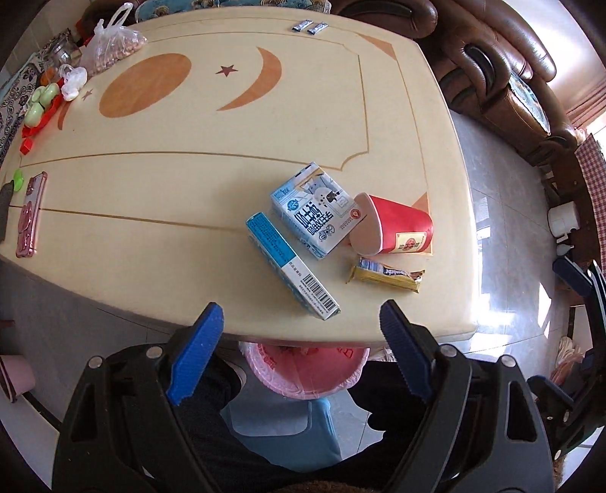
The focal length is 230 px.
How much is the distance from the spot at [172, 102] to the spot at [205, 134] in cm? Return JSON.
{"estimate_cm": 10.9}
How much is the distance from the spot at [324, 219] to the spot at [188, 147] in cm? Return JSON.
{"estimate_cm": 21.2}
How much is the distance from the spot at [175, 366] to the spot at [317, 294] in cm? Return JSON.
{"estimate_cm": 14.4}
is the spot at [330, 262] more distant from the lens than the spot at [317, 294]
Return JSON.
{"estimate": true}
